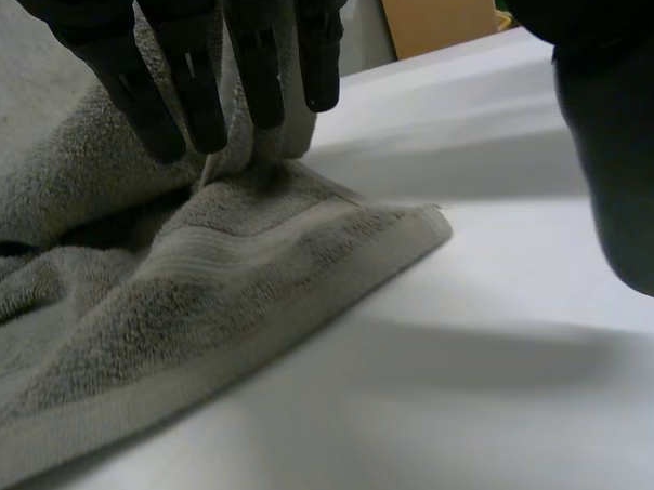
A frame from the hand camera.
Ranking the spot at (x=43, y=243) and the spot at (x=543, y=146) by depth, the farther comes out as the spot at (x=43, y=243).
Between the spot at (x=195, y=465) and the spot at (x=52, y=89), the object deeper in the scene is the spot at (x=52, y=89).
From the viewpoint of this photo, the spot at (x=95, y=373) is 0.155 meters away.
The distance from the camera to the spot at (x=46, y=475) is 0.146 meters.
